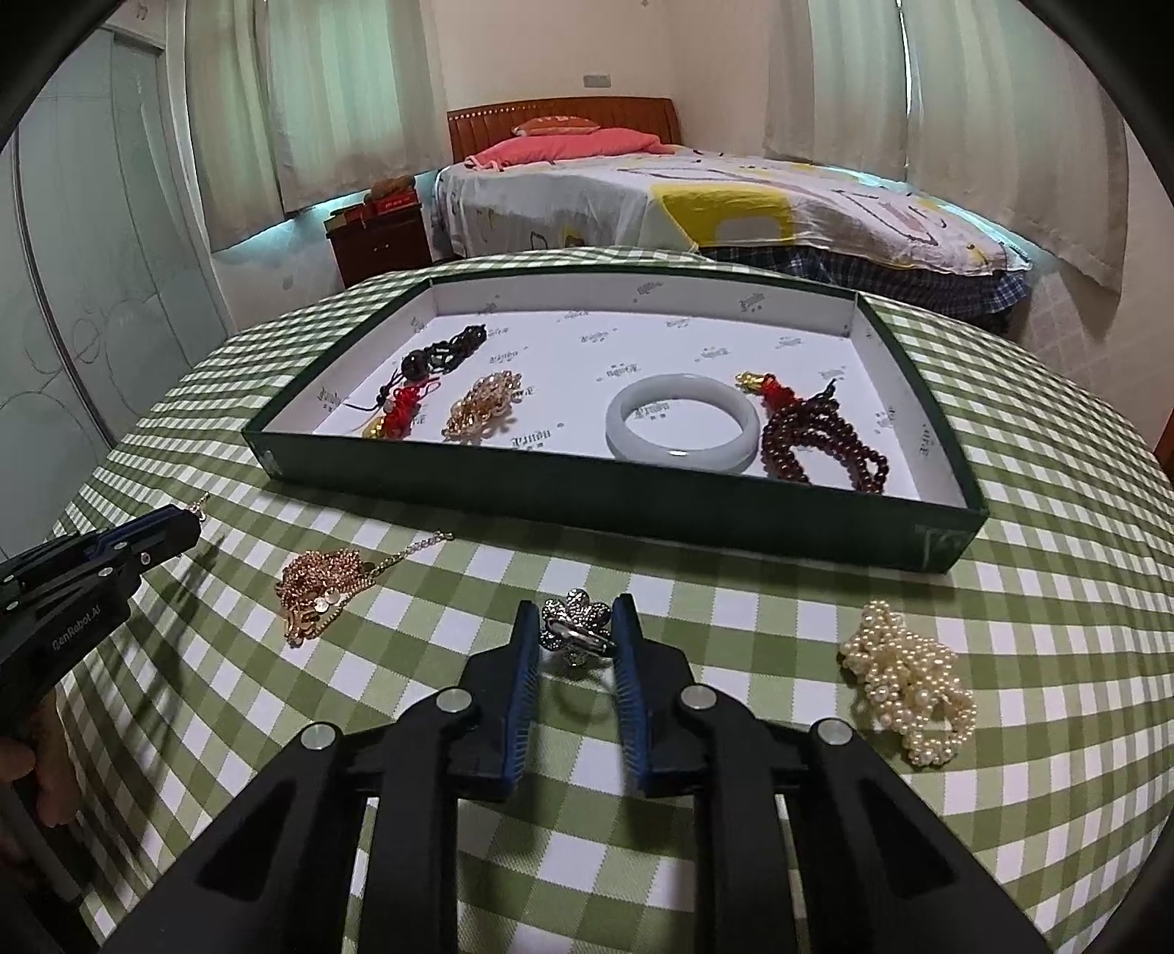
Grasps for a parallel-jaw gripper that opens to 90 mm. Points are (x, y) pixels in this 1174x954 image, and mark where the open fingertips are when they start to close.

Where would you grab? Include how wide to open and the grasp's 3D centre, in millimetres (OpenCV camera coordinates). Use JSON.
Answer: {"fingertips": [[438, 399], [544, 421]], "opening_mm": 69, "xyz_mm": [-44, -48, 222]}

